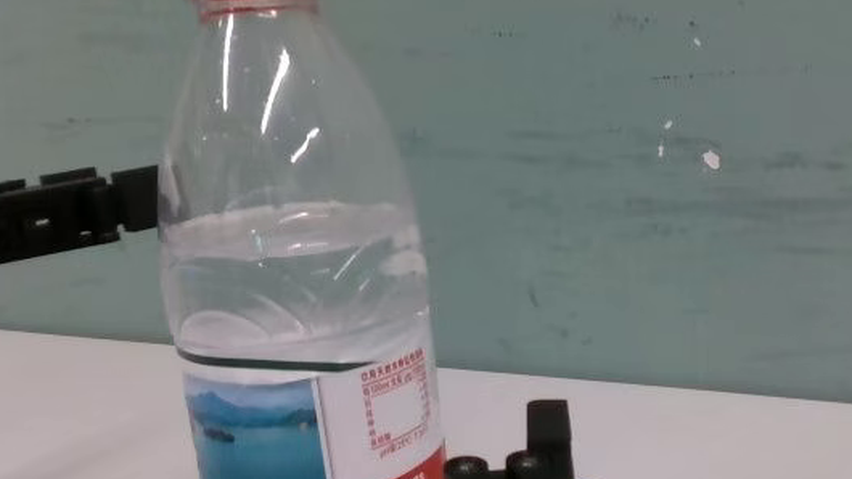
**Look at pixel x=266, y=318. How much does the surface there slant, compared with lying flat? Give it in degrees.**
90 degrees

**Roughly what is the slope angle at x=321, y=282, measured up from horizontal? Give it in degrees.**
77 degrees

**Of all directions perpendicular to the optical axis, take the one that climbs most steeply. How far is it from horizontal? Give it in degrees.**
78 degrees

